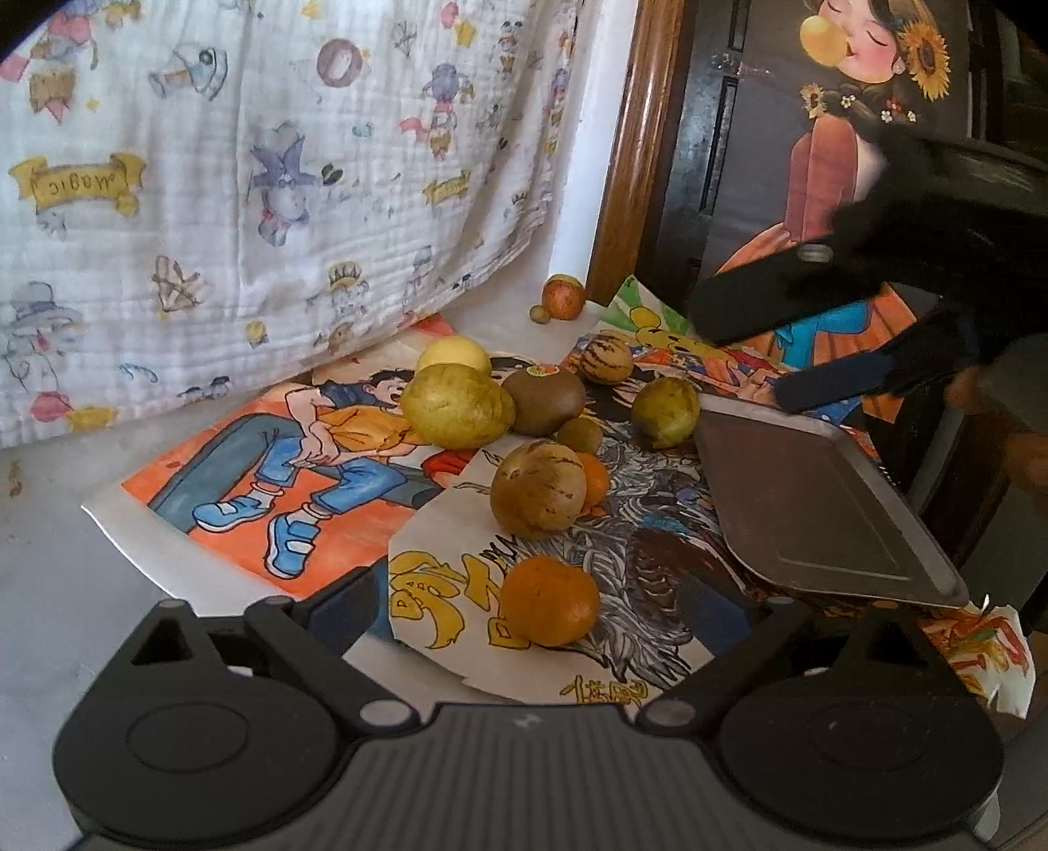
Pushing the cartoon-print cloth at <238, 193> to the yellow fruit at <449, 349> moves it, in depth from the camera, farther
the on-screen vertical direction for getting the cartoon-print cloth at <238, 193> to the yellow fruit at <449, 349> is down
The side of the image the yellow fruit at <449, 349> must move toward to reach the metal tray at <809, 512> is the right.
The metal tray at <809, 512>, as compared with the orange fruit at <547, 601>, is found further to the right in the image.
